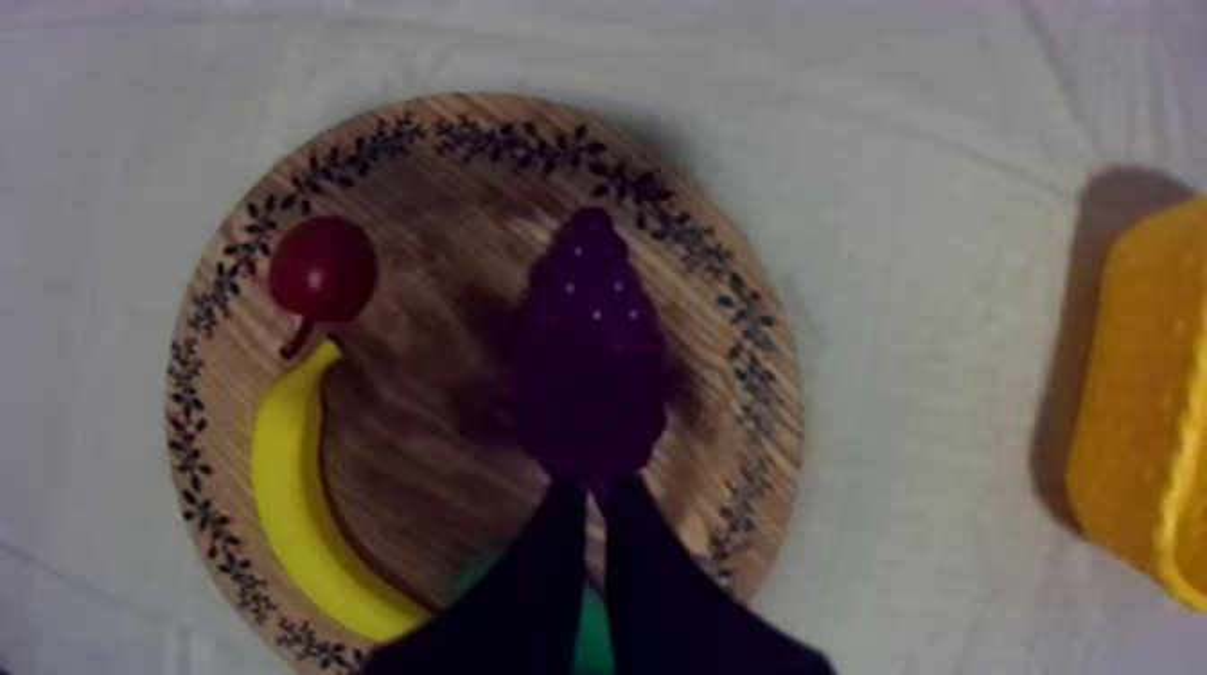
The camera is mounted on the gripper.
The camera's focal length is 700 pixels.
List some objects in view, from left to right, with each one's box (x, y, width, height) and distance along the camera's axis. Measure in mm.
round wooden plate: [167, 93, 636, 580]; 300 mm
yellow toy banana: [251, 341, 176, 300]; 270 mm
red toy cherry: [268, 217, 109, 142]; 264 mm
yellow plastic basket: [1067, 197, 140, 413]; 248 mm

